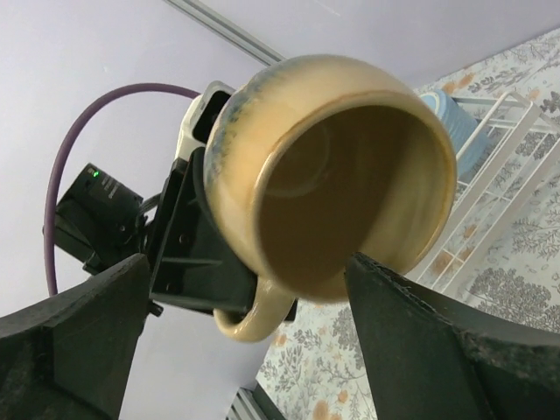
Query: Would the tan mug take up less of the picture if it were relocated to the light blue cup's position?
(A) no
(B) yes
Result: (B)
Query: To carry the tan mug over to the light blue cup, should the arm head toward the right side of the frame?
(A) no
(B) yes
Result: (B)
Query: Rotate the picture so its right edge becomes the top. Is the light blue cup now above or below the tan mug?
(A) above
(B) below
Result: (A)
